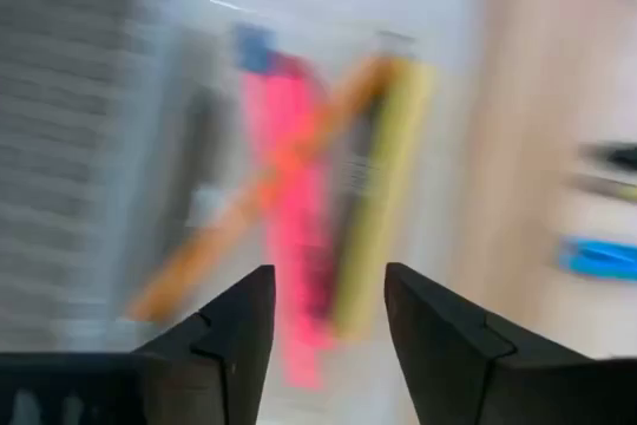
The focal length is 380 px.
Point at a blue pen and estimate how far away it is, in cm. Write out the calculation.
Pixel: (599, 259)
Endpoints: (614, 277), (618, 245)
Size in the image = sqrt((618 - 614)**2 + (277 - 245)**2) = 32 px
Real size ~ 1.6 cm
Distance from the camera = focal length * real size / size in the image = 380 * 1.6 / 32 = 19.0 cm
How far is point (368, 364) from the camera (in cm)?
18.7
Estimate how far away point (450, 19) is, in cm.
19.2
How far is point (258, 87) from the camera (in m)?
0.177
